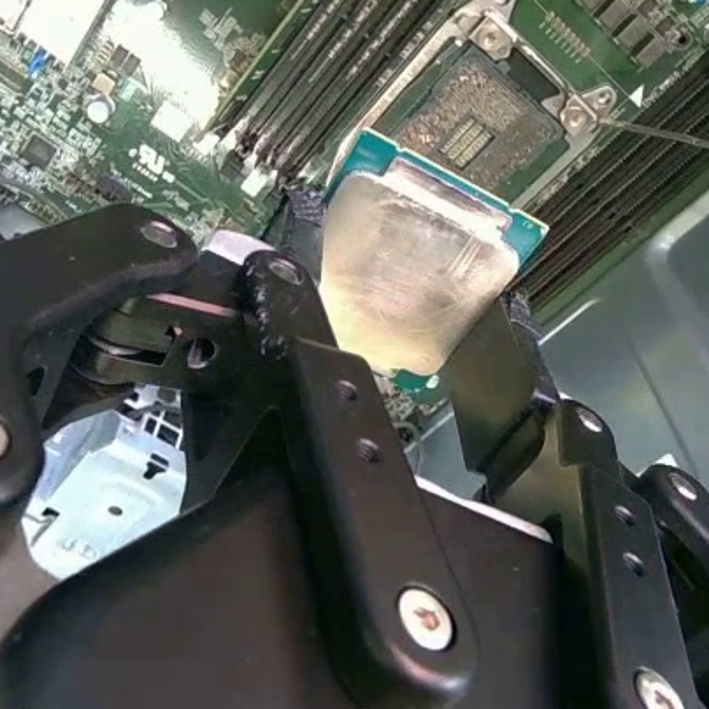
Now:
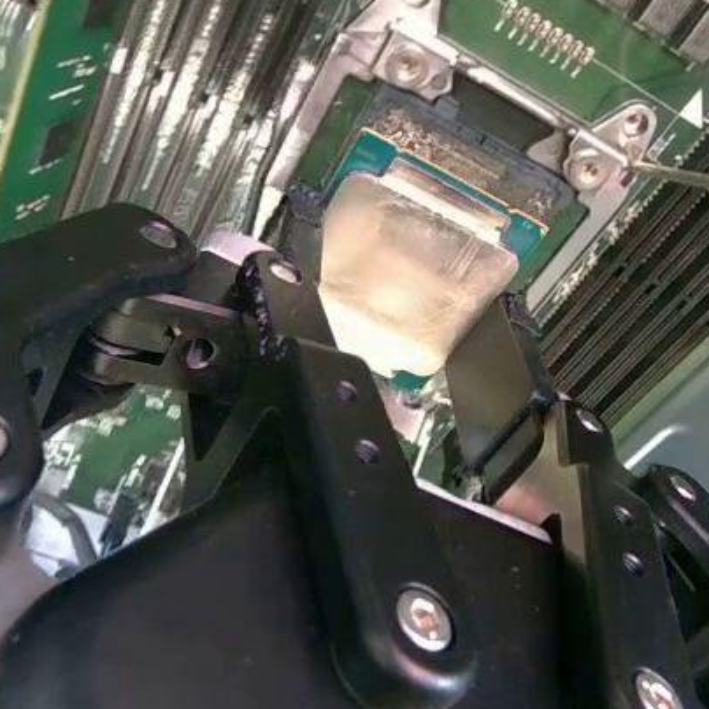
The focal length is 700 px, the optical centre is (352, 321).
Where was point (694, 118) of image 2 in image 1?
[636, 101]
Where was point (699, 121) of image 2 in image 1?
[639, 103]
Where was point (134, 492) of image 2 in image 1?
hidden
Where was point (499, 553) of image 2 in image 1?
on the gripper
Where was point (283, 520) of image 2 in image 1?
on the gripper
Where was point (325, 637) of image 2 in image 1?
on the gripper
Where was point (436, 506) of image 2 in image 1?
on the gripper
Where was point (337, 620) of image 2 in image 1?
on the gripper
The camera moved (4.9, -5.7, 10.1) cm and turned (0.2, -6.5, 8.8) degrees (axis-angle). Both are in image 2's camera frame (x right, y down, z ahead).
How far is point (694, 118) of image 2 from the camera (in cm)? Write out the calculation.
In image 1: (636, 101)
Lens distortion: small
With the camera's turn undone = (636, 101) rotated by (-0.2, 6.5, -8.8) degrees = (693, 43)
Disparity in y = 43 - 118 = -75 px
Pixels from centre = 43 - 321 = -278 px
Depth = (focal length * move down - pixels from centre * move ahead) / disparity = (700 * (-5.7) - (-278) * 10.1) / (-75) = (-3990 - (-2807.8)) / (-75) = -1182.2 / (-75) = 15.8 cm
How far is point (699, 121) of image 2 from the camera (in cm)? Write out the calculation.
In image 1: (639, 103)
Lens distortion: small
With the camera's turn undone = (639, 103) rotated by (-0.2, 6.5, -8.8) degrees = (696, 45)
Disparity in y = 45 - 121 = -76 px
Pixels from centre = 45 - 321 = -276 px
Depth = (focal length * move down - pixels from centre * move ahead) / disparity = (700 * (-5.7) - (-276) * 10.1) / (-76) = (-3990 - (-2787.6)) / (-76) = -1202.4 / (-76) = 15.8 cm
